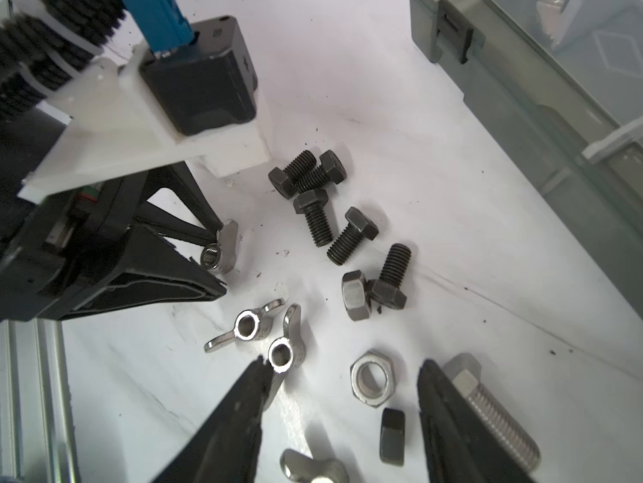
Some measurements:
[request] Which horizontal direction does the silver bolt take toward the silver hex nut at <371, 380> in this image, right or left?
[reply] left
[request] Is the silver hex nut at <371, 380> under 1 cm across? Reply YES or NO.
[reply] NO
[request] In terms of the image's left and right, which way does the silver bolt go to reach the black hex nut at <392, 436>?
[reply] left
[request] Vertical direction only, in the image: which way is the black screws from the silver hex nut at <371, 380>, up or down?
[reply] up
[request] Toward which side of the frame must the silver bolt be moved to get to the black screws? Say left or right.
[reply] left
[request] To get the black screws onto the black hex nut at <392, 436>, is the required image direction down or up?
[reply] down
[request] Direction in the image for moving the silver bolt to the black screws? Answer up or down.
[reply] up
